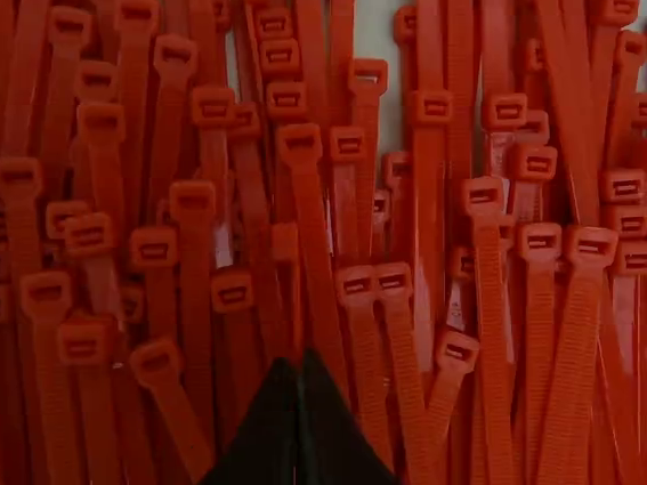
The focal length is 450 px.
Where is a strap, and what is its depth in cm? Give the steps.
Position in the image: (191, 196)
Endpoints: (192, 180), (192, 403)
Size in the image = 403 - 180 = 223 px
Real size ≈ 4.7 cm
Depth = focal length * real size / size in the image = 450 * 4.7 / 223 = 9.5 cm
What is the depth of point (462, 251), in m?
0.10
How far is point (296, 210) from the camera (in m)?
0.10
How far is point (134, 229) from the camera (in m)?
0.09
